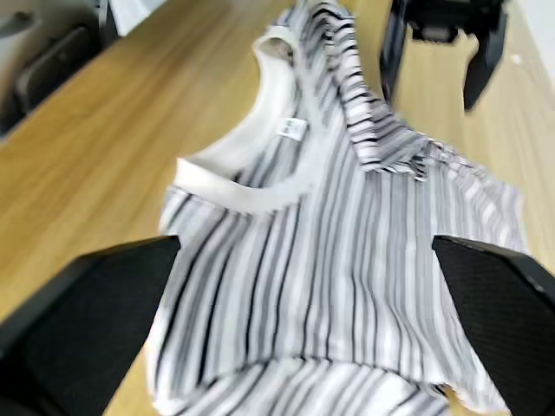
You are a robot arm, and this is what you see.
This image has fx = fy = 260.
From the camera's viewpoint, the farther of the surface at <255, 269> and the cloth at <346, 261> is the cloth at <346, 261>.
In this image, the depth of the surface at <437, 292> is roughly 242 millimeters.
Compared with the surface at <250, 276>, the surface at <388, 190> is farther from the lens by 99 millimeters.
Seen from the camera, of the surface at <413, 311> and the surface at <447, 263> the further one is the surface at <413, 311>.
The surface at <428, 319> has a depth from the camera of 225 millimeters.
